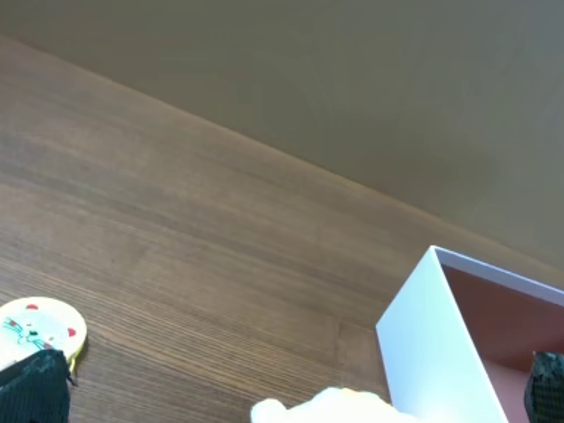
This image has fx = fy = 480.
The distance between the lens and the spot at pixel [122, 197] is 0.414 m.
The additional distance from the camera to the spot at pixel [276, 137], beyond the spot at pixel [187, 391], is 0.333 m.
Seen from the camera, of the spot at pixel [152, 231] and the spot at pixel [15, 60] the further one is the spot at pixel [15, 60].
